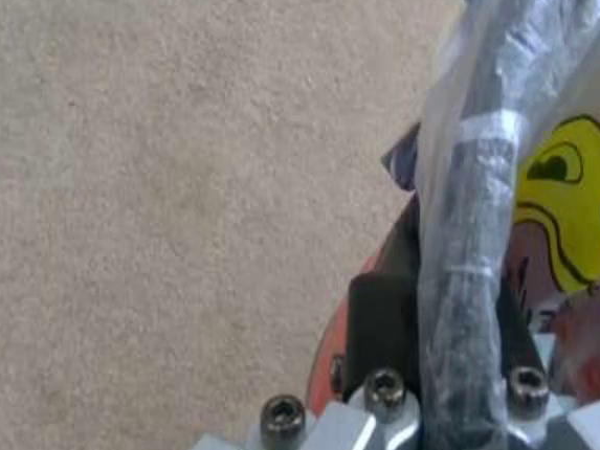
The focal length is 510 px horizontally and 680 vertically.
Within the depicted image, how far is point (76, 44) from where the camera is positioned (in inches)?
19.94

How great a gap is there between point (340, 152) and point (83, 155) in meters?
0.230

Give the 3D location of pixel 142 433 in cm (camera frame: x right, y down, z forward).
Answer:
(-11.6, 11.9, 39.9)

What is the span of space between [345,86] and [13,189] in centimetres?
30.7

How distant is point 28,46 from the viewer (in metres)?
0.498

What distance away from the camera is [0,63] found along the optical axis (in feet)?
1.601

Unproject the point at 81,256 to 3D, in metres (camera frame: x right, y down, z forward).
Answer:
(-0.173, 0.020, 0.439)

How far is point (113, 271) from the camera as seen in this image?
438 mm

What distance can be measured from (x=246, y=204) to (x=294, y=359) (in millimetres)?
116

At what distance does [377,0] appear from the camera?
59.3 centimetres

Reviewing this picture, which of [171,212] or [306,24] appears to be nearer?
[171,212]

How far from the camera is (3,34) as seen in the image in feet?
1.636

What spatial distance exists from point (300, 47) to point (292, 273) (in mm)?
193

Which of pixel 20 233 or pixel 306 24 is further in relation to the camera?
pixel 306 24

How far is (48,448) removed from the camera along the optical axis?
0.387 metres

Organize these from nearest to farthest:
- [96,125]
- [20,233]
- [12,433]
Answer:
[12,433]
[20,233]
[96,125]

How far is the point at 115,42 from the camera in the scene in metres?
0.515

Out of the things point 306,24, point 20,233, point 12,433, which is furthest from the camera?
point 306,24

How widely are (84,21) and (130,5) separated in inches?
1.70

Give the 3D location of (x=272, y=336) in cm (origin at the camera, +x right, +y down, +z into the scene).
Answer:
(-2.1, 7.2, 44.2)

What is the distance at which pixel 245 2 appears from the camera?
1.833 feet

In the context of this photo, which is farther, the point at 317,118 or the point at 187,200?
the point at 317,118

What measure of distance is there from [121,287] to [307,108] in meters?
0.218
